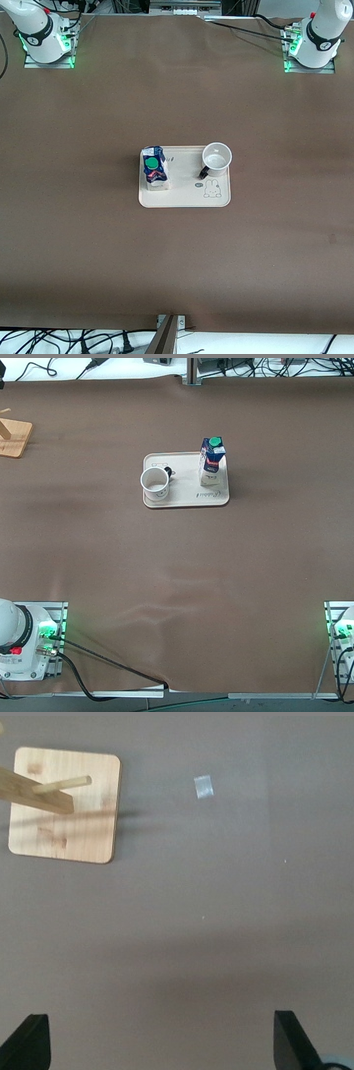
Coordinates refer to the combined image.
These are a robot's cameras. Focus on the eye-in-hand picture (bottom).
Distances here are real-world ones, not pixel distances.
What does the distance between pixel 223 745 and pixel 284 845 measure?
17.0 cm

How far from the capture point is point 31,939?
602 millimetres

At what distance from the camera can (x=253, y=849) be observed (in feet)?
1.818

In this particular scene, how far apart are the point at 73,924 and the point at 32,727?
0.996ft

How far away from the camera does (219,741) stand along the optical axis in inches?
21.36

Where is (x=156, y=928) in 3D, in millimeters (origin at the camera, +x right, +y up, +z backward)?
(-30, -54, -580)

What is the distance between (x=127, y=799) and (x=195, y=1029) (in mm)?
364

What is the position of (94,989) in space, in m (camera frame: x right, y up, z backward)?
(-0.127, -0.150, -0.600)

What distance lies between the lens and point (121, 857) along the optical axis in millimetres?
574

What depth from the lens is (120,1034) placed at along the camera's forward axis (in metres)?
0.604

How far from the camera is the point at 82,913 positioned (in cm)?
58.9

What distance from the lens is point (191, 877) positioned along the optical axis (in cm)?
56.7

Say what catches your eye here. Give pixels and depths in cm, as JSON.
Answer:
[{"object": "small pale scrap", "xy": [205, 785], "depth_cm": 55.1}]

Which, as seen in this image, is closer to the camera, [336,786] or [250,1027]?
[336,786]

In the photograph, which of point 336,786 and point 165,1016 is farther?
point 165,1016

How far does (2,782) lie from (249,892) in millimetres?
353

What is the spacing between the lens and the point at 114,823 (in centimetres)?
56.4
